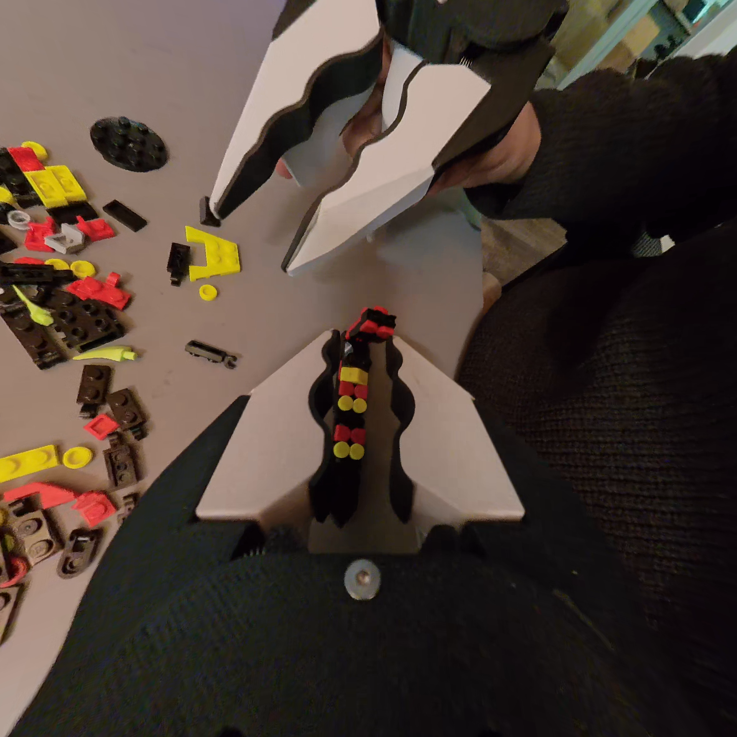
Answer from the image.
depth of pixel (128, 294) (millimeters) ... 139
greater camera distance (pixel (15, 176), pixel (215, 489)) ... pixel (15, 176)
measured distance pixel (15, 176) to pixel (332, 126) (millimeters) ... 139
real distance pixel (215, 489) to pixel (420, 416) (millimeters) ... 54
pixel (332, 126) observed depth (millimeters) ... 143
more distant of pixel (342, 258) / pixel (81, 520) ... pixel (342, 258)
